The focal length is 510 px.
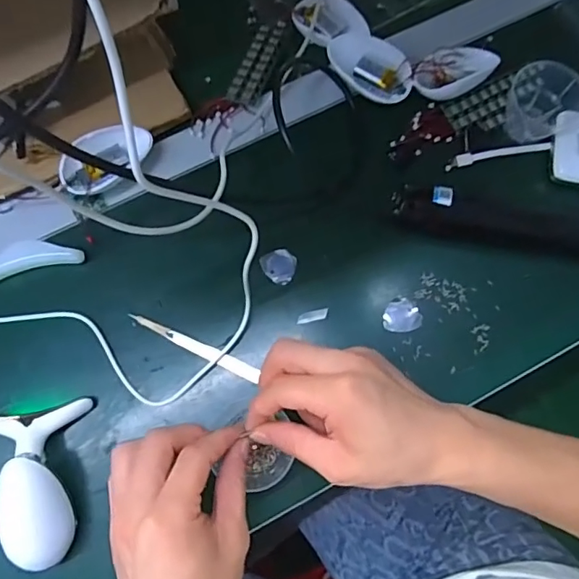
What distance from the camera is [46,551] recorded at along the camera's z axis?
371 mm

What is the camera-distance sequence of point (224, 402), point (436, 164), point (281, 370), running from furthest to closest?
point (436, 164), point (224, 402), point (281, 370)

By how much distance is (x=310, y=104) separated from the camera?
0.483 metres

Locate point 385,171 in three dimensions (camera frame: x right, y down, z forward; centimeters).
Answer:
(8.8, -10.8, 47.2)

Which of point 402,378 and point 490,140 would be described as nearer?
point 402,378

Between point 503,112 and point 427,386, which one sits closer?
point 427,386

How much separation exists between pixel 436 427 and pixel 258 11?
450 mm

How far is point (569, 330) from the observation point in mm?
450

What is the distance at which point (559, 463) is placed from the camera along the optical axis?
309 mm

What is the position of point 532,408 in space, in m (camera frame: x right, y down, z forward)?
(0.511, 0.251, 1.082)

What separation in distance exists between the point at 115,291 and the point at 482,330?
31.7cm

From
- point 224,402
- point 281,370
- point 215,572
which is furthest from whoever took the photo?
point 224,402

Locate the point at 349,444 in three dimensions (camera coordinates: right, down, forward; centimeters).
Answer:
(3.6, 9.3, 30.8)

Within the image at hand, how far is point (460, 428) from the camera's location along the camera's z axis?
32.1cm

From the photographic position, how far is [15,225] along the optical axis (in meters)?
0.453

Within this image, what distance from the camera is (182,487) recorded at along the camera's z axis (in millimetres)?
297

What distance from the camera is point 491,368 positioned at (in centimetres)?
43.6

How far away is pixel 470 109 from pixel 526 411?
79.9 cm

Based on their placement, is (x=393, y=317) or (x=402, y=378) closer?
(x=402, y=378)

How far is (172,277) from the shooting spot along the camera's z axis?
17.96 inches

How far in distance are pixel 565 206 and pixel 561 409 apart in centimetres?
79.4

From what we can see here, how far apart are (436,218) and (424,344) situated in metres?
0.115

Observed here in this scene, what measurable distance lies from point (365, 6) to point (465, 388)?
395 mm
